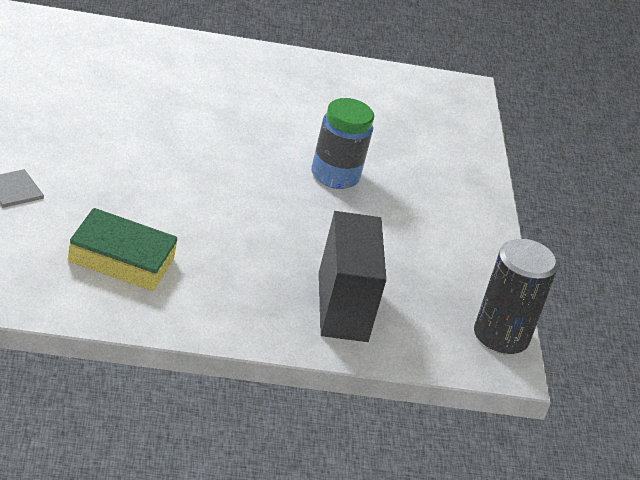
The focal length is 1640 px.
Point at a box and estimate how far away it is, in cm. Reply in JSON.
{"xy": [351, 276], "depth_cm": 175.6}
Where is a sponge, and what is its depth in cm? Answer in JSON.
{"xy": [122, 249], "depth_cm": 180.8}
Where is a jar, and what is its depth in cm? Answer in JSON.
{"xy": [343, 143], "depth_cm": 197.9}
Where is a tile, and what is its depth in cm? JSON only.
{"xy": [18, 189], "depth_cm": 189.7}
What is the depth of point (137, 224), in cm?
184.7
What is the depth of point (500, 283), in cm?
179.4
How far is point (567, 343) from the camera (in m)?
3.214
